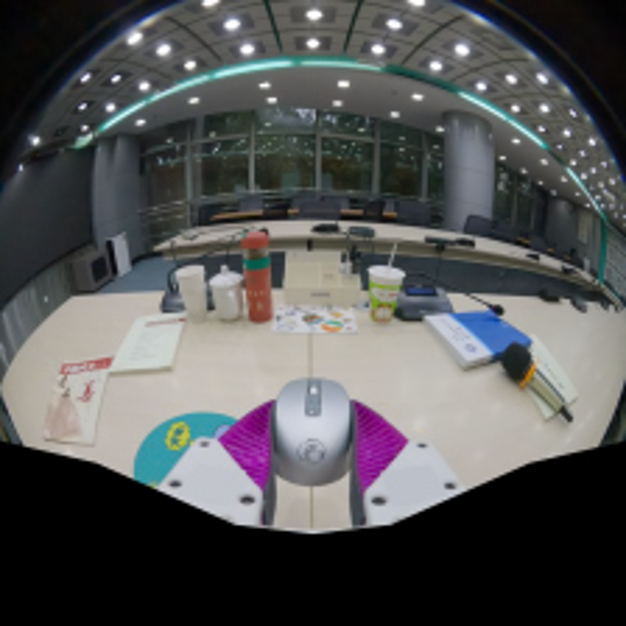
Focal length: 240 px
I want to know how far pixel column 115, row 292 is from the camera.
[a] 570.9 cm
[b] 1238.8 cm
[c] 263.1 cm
c
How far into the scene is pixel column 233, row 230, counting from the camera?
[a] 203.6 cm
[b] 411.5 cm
a
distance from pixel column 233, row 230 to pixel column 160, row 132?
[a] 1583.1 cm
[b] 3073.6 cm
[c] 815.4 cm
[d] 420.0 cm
d
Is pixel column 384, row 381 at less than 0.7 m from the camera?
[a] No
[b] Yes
b
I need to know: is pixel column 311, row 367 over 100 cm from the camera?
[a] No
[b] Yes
a
